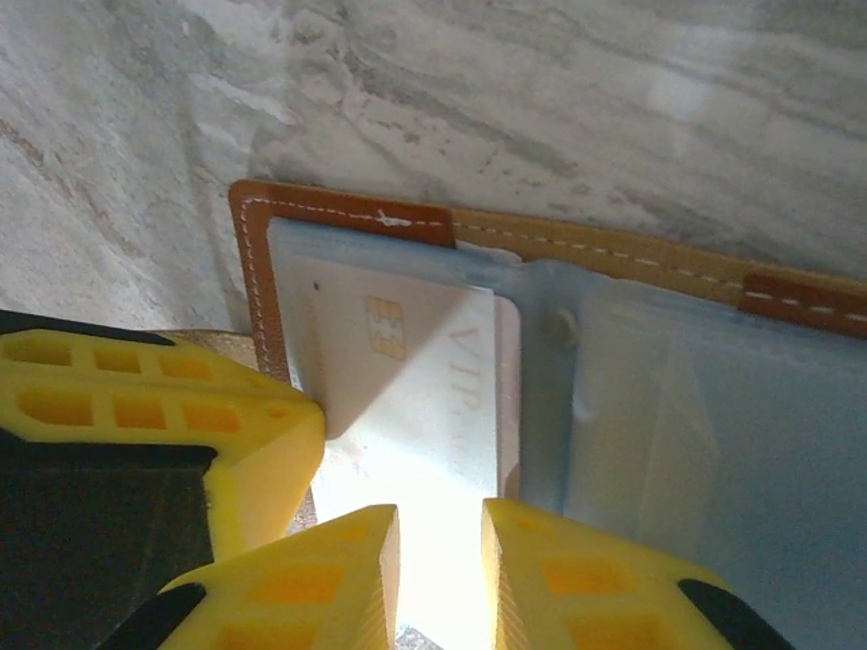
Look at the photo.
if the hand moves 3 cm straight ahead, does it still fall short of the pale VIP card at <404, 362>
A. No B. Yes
A
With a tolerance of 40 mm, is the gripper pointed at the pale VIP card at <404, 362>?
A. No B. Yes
B
